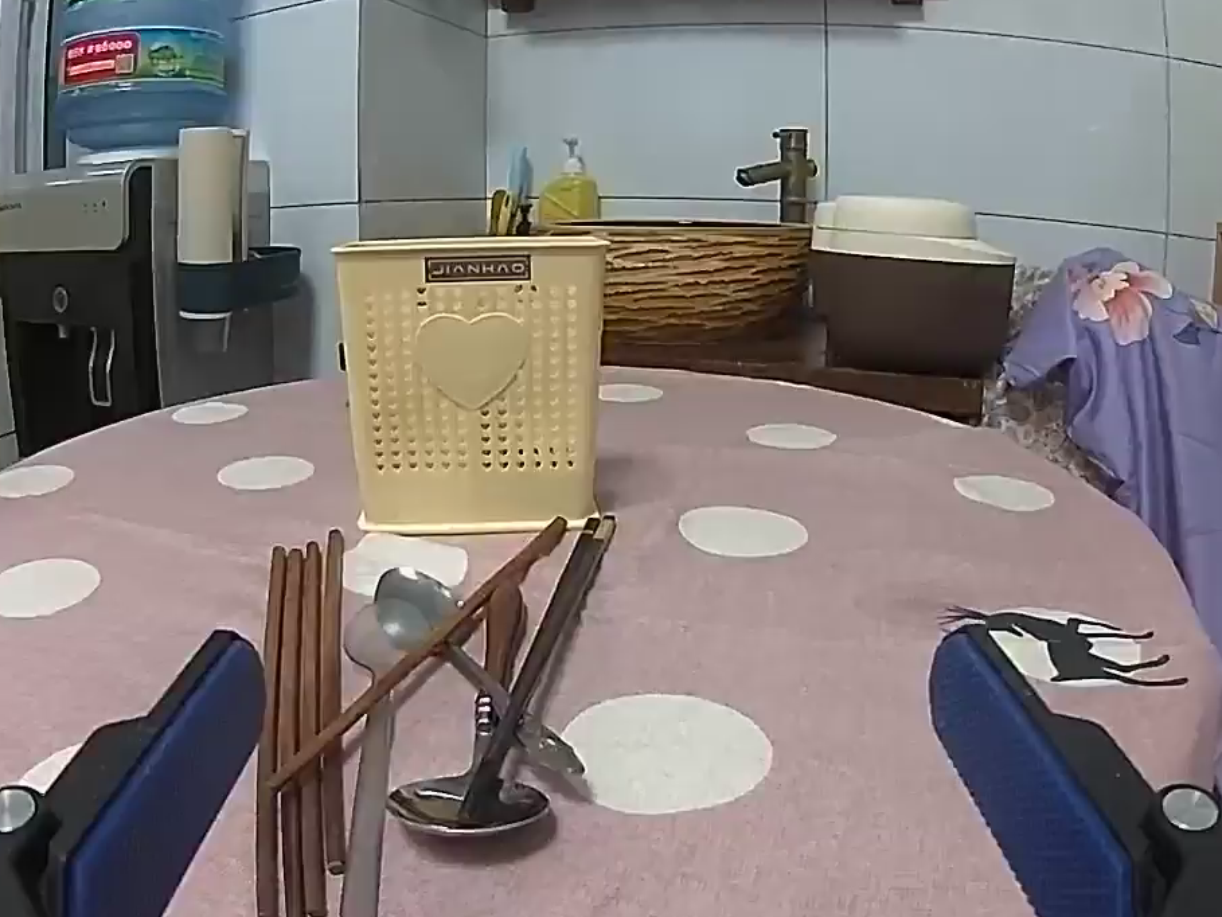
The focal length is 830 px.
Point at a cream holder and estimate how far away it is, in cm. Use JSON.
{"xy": [480, 386], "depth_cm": 42.3}
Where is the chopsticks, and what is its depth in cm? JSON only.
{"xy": [299, 715], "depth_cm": 26.8}
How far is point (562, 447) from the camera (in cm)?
43.8
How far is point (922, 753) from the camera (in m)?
0.24
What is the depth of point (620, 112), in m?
1.33
